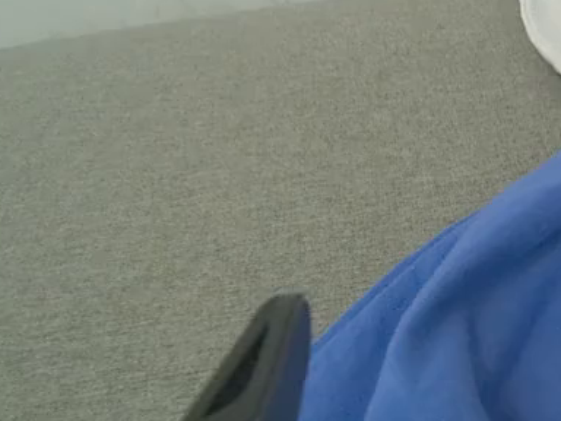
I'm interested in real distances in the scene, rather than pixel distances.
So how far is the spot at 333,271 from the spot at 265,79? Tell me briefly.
That's roughly 143mm.

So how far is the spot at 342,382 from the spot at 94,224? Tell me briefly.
That's roughly 139mm.

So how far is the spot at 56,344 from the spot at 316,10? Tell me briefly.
That's roughly 238mm.

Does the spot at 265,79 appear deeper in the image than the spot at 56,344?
Yes

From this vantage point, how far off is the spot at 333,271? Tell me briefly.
Estimated at 247mm.

